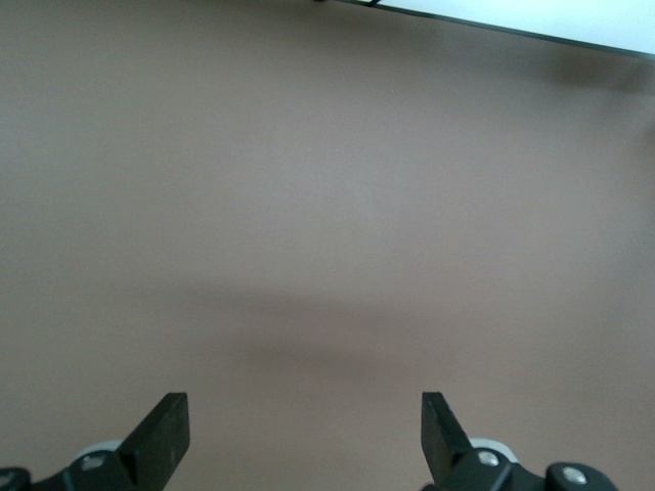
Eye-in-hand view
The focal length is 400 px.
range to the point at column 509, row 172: 56.1 cm
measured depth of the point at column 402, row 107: 55.2 cm
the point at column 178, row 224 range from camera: 54.8 cm
